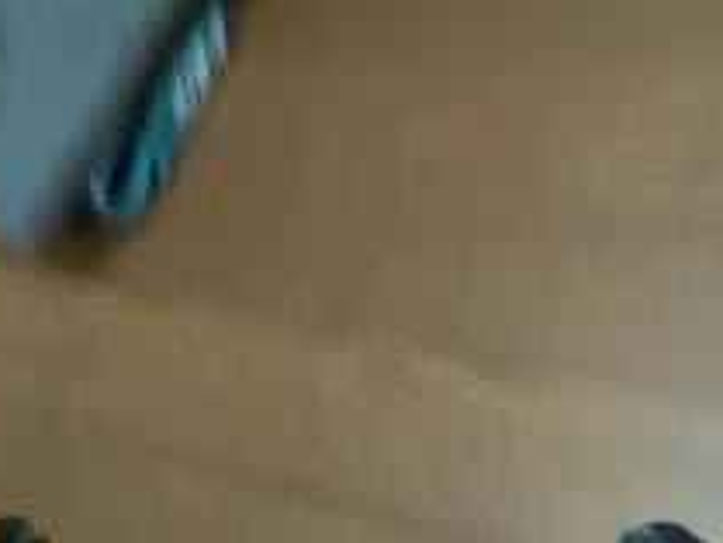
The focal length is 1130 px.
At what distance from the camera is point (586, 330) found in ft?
1.722

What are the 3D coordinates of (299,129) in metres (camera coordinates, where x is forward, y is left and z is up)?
(0.642, 0.036, 0.082)

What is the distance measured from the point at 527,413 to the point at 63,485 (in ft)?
0.866

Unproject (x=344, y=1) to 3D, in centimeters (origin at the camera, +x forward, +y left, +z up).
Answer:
(66.3, 1.1, 16.2)

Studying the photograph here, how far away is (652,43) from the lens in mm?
563

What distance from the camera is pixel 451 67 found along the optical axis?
612 millimetres

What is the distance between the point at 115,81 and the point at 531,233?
0.252m

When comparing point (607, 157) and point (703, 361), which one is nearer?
point (703, 361)

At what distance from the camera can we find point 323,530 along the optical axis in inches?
21.52

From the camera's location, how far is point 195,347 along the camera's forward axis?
61.8 centimetres

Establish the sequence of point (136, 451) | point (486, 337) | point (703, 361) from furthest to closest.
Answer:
point (136, 451) → point (486, 337) → point (703, 361)

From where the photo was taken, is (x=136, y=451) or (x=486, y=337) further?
(x=136, y=451)

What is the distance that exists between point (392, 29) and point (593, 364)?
234 millimetres

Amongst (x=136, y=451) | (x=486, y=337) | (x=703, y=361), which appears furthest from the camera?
(x=136, y=451)

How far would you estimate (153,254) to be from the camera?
2.147ft

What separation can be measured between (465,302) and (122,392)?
0.668ft

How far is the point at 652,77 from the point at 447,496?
227 mm

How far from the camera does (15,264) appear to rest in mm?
702

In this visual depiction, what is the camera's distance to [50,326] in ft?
2.195

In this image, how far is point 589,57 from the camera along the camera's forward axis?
1.890ft

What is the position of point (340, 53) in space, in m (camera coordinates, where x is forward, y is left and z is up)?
(0.649, 0.012, 0.128)

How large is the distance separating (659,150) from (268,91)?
23.9cm
